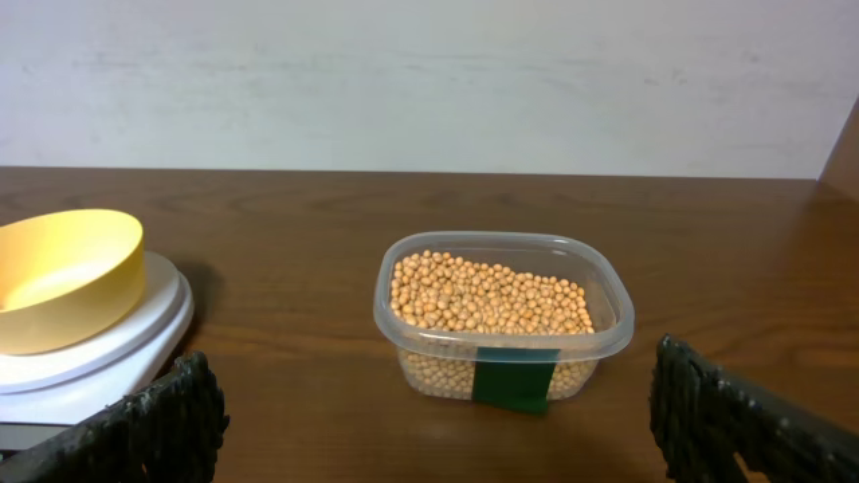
Q: Which way should the camera turn, right or left, for the white scale at (61, 384) to still be visible after whatever is at the centre of the current view has left the frame? Format: JSON
A: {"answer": "left"}
Q: Which way should the gripper drift, right or left, to steer clear of the white scale at (61, 384)? Format: JSON
A: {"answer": "right"}
